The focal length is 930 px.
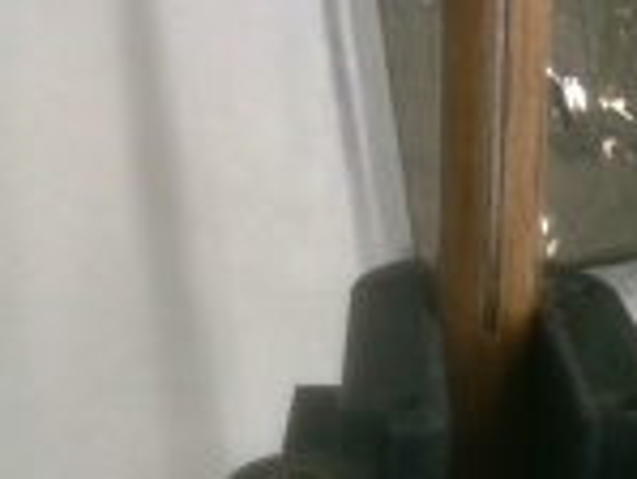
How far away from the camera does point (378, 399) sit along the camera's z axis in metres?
0.074

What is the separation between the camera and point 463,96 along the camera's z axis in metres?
0.088

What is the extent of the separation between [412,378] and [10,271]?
0.325 feet

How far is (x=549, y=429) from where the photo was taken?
79 mm

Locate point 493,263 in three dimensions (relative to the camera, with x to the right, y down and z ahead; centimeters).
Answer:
(1.7, 0.2, 8.6)

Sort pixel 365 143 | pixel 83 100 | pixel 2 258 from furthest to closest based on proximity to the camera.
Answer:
pixel 365 143
pixel 83 100
pixel 2 258

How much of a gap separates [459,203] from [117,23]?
12.0cm

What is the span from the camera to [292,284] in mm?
218

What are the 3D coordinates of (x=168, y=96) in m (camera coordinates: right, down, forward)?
(-0.030, -0.029, 0.197)

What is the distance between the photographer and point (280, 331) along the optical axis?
0.211m

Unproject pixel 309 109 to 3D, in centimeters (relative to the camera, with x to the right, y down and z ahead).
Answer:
(-0.2, -3.3, 23.8)

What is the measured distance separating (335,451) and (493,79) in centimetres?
3.7

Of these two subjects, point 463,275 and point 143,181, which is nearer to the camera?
point 463,275

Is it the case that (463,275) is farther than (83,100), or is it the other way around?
(83,100)

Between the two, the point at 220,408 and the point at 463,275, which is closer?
the point at 463,275

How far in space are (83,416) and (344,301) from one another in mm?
87

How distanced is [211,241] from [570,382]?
13.1 centimetres

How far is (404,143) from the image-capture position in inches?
10.37

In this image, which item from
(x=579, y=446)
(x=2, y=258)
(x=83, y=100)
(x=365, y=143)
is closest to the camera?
(x=579, y=446)

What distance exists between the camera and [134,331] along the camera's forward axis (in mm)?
176

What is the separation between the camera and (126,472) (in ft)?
0.551

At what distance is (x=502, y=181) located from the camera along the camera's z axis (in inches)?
3.40
